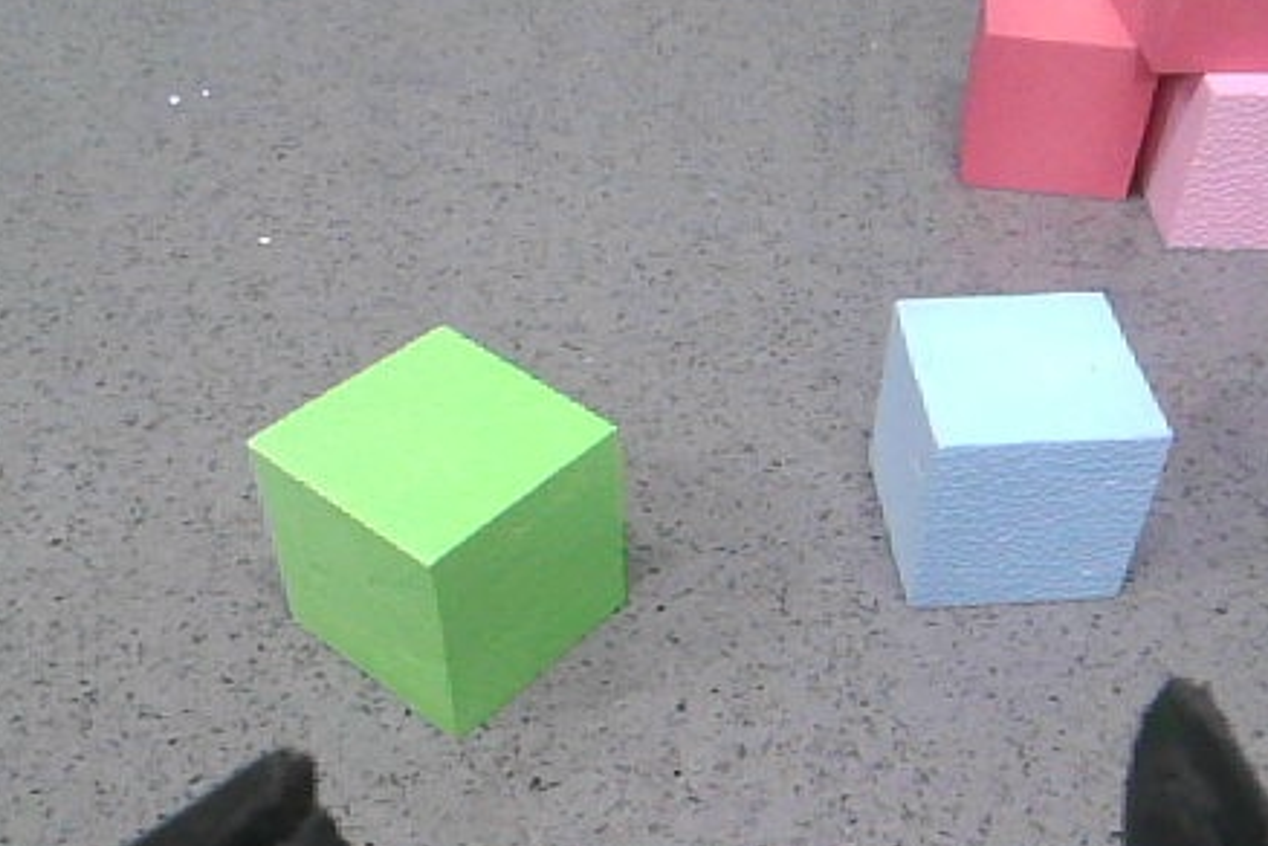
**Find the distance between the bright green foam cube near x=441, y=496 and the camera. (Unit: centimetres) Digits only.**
31.3

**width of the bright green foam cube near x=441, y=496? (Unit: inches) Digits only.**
3.5

